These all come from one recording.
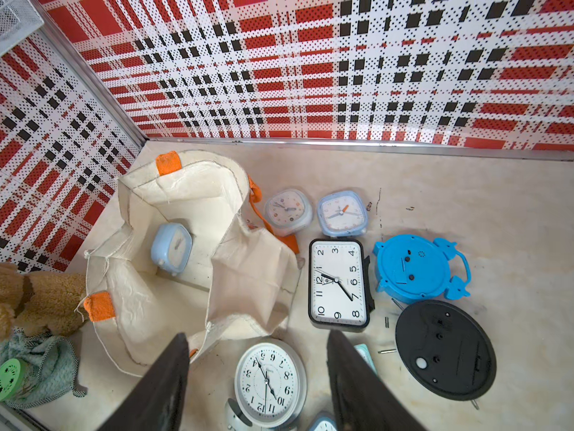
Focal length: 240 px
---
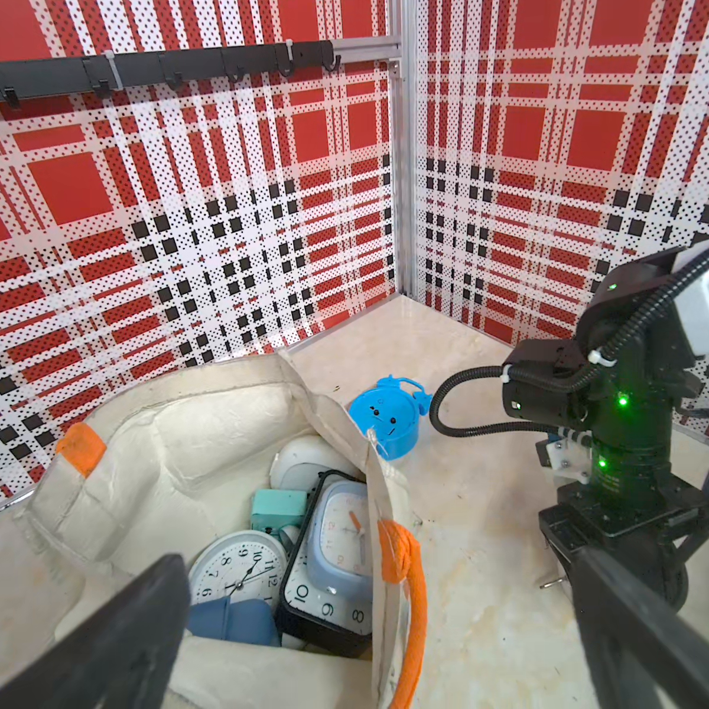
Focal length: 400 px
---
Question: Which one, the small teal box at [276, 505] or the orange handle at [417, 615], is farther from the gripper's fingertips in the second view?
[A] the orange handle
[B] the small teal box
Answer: B

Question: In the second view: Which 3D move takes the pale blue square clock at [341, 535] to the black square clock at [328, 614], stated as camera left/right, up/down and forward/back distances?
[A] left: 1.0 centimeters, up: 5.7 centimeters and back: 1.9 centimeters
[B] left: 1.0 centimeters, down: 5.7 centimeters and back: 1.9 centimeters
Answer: B

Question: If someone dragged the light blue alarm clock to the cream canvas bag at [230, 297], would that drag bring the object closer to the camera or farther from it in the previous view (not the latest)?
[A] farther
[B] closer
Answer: B

